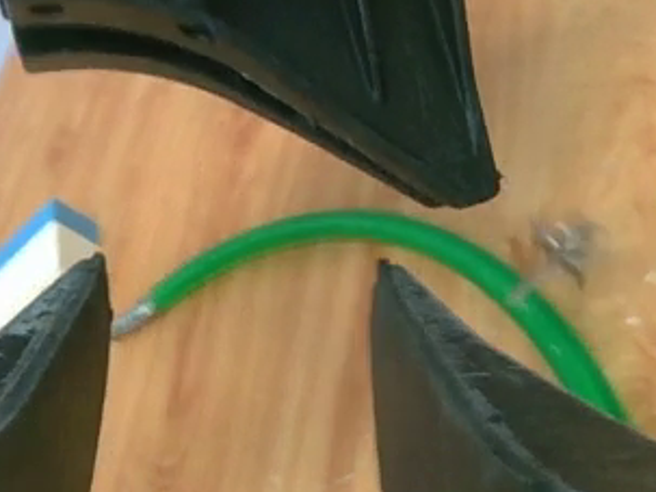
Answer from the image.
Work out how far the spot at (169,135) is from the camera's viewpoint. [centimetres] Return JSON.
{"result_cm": 50.1}
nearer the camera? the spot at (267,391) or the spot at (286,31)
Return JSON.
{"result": "spot at (286,31)"}
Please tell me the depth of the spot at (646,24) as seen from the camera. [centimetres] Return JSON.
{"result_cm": 32.3}
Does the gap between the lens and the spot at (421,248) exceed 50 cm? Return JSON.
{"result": false}
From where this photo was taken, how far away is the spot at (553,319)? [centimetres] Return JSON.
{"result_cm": 28.5}
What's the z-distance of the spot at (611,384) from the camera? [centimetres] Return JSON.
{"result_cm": 27.3}
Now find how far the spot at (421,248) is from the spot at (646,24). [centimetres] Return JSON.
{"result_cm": 10.8}
